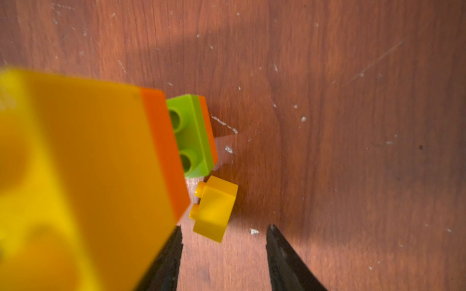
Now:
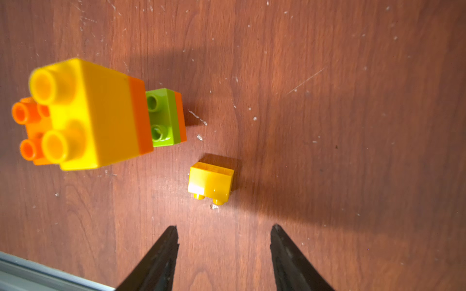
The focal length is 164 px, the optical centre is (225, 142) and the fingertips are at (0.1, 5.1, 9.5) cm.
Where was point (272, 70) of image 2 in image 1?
[326, 50]
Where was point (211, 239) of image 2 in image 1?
[251, 268]
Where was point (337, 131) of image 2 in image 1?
[422, 126]
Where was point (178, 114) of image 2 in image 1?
[206, 128]
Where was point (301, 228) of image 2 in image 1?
[368, 251]
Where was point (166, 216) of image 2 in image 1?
[193, 246]
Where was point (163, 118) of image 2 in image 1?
[190, 139]
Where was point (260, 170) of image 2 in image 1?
[312, 184]
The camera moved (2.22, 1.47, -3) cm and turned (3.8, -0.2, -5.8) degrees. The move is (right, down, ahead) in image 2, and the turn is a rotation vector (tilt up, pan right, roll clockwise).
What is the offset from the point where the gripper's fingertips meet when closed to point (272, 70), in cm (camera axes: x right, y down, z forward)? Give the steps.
Same point in image 1: (326, 50)
Lens distortion: small
Corrected for the turn = (326, 50) rotated by (-3.8, 0.2, 5.8) degrees = (332, 74)
Shift in x = 332 - 272 = 60 px
Pixels from centre = 332 - 225 = 107 px
Depth = (focal length * move right - pixels from centre * move ahead) / shift = (164 * 2.22 - 107 * (-3)) / 60 = (364.08 - (-321)) / 60 = 685.08 / 60 = 11.4 cm
Right of the camera ~ 3.3 cm
Down from the camera ~ -4.7 cm
From the fingertips = (right, down, depth) - fingertips = (3.3, -4.7, 11.4) - (0.1, 5.1, 9.5) = (3.2, -9.8, 1.9) cm
Between the fingers? no
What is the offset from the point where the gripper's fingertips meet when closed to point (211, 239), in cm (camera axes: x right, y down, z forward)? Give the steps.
Same point in image 1: (251, 268)
Lens distortion: small
Corrected for the turn = (251, 268) rotated by (-3.8, 0.2, 5.8) degrees = (239, 288)
Shift in y = 288 - 239 = 49 px
Pixels from centre = 288 - 142 = 146 px
Depth = (focal length * move down - pixels from centre * move ahead) / shift = (164 * 1.47 - 146 * (-3)) / 49 = (241.08 - (-438)) / 49 = 679.08 / 49 = 13.9 cm
Right of the camera ~ -1.2 cm
Down from the camera ~ 7.6 cm
From the fingertips = (right, down, depth) - fingertips = (-1.2, 7.6, 13.9) - (0.1, 5.1, 9.5) = (-1.3, 2.5, 4.4) cm
Between the fingers? no
